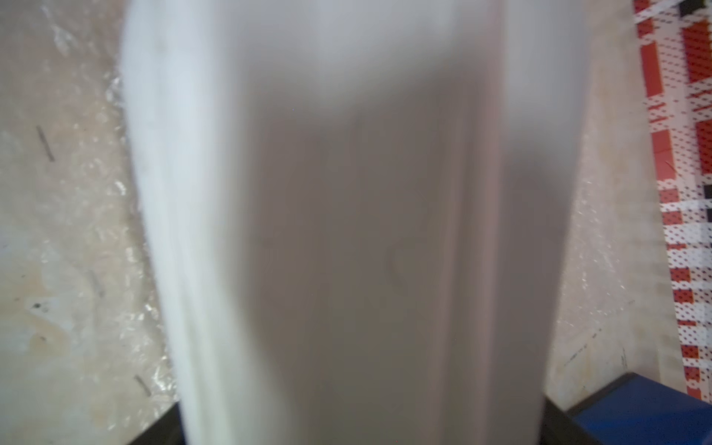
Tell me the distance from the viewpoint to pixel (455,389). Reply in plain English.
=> Maybe 0.070 meters.
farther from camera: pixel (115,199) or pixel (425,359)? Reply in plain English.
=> Pixel (425,359), it's more distant.
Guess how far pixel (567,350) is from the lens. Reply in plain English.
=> I'd estimate 0.252 meters.
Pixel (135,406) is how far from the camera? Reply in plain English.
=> The camera is 0.127 meters from pixel (135,406).
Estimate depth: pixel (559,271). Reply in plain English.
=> It's roughly 0.254 meters from the lens.
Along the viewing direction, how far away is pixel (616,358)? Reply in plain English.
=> Somewhere near 0.283 meters.
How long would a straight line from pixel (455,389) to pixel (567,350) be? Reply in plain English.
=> Around 0.271 meters, point to point.
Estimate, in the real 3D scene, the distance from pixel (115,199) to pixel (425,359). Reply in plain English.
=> approx 0.196 meters
